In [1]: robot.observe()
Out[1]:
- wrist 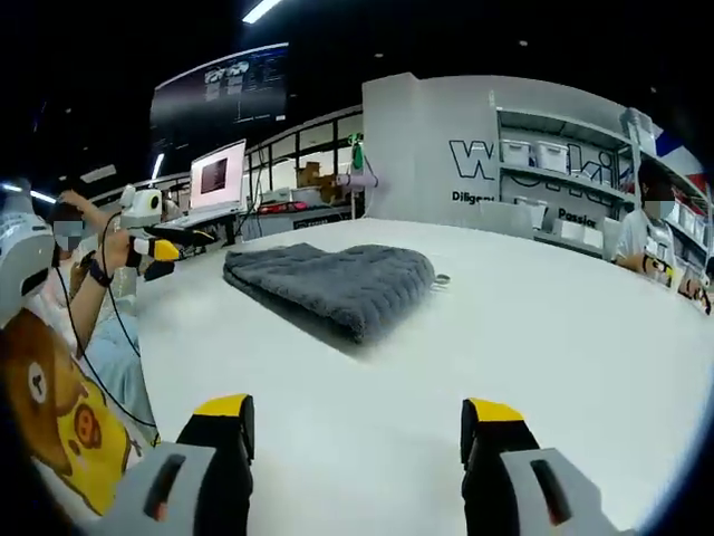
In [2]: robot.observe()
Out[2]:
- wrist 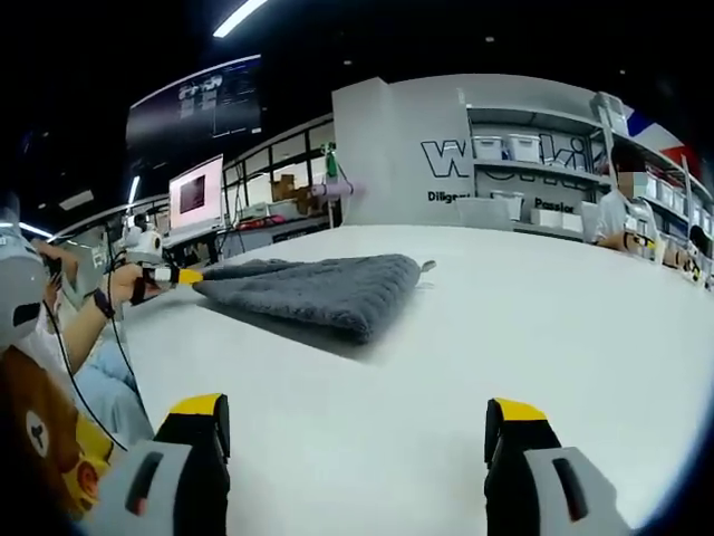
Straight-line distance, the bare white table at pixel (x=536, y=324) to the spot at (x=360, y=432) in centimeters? 23.1
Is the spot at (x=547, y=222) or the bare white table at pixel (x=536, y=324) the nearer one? bare white table at pixel (x=536, y=324)
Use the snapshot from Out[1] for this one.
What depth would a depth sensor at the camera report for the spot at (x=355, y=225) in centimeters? 106.9
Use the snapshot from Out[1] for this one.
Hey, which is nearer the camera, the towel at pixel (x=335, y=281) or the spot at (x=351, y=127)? towel at pixel (x=335, y=281)
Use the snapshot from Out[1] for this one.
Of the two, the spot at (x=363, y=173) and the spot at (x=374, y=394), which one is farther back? spot at (x=363, y=173)
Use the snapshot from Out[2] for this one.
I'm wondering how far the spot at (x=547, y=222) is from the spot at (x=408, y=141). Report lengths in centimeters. 179.4
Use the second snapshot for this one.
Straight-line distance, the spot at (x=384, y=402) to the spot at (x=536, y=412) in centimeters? 11.1
